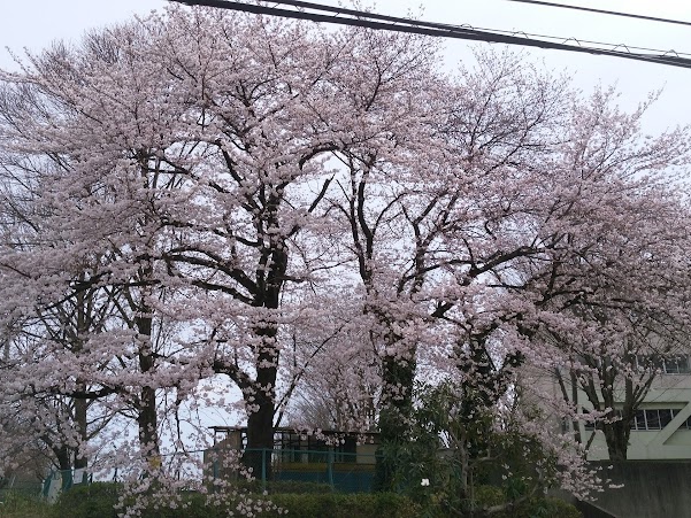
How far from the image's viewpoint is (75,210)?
37.4 feet

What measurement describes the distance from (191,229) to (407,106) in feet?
14.8

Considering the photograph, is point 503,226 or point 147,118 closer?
point 147,118

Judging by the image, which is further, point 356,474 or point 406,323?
point 356,474

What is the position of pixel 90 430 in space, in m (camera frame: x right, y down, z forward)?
(-6.73, 4.52, 18.97)

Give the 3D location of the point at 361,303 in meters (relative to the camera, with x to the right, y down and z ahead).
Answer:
(0.26, 0.72, 11.76)

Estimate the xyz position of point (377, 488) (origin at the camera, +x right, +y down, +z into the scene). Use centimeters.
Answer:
(59, 427, 1356)

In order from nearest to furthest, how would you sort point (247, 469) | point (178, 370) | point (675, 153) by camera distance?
point (178, 370) < point (247, 469) < point (675, 153)

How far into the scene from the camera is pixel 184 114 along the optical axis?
39.7ft

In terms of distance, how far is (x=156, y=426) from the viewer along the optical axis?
33.7ft

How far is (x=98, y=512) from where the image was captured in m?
11.9

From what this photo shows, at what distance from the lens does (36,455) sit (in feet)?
65.8

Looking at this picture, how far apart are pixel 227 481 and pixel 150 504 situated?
1.47 metres

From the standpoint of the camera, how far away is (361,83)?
1293 centimetres

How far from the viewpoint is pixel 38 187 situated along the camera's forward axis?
14866 millimetres

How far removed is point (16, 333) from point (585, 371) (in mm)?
10366

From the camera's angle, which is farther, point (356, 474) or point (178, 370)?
point (356, 474)

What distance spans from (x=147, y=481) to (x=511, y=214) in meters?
7.85

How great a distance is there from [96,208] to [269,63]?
3.88 meters

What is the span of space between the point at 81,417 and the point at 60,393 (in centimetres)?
711

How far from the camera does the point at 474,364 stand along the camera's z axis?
41.2 feet

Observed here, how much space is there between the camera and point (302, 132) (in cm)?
1232

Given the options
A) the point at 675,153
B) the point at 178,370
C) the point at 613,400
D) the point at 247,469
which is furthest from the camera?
the point at 613,400
